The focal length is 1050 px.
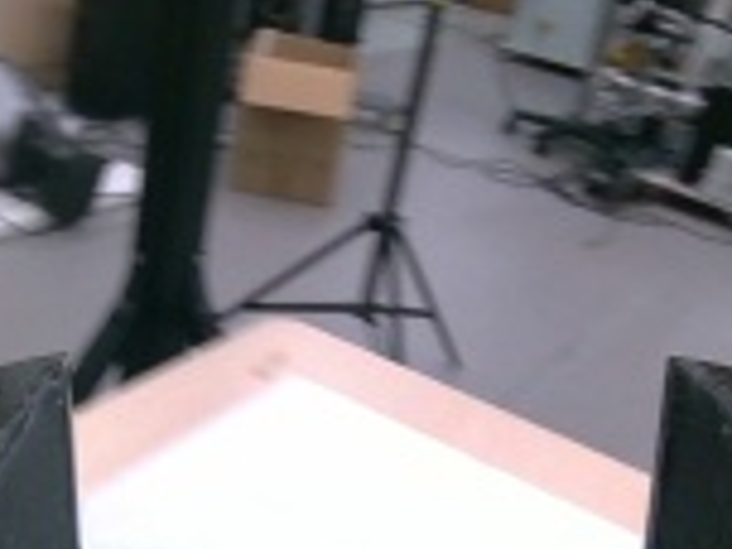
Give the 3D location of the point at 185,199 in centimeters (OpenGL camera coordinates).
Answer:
(-24.6, 9.8, -140.8)

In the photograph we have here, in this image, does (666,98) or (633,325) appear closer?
(633,325)

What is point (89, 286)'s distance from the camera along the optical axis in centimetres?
210.5

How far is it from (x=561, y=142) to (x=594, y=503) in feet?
10.75

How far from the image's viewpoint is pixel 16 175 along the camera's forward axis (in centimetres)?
237.4

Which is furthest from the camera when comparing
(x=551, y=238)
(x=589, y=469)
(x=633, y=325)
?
(x=551, y=238)

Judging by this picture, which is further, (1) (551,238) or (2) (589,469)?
(1) (551,238)

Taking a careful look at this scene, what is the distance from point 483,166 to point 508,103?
2.674ft

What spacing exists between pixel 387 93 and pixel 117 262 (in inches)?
75.03

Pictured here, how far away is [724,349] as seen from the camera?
247.8 centimetres

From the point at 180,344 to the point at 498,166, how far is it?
216.5 cm

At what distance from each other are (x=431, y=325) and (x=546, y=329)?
0.32 metres

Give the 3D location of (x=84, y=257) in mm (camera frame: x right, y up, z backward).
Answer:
(-612, 35, -2229)

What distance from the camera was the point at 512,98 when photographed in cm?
429.0

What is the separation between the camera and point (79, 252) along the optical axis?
2259 mm

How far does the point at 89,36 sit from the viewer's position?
3041 mm

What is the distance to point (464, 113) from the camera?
4.04 m

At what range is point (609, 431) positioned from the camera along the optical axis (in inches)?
78.67

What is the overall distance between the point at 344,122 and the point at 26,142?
2.645 feet

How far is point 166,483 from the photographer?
0.51 m

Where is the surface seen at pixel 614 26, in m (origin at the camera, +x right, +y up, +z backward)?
(0.859, 0.863, -3.901)

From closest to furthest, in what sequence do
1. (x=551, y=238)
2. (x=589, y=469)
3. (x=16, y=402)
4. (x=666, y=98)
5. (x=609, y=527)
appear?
(x=16, y=402) < (x=609, y=527) < (x=589, y=469) < (x=551, y=238) < (x=666, y=98)
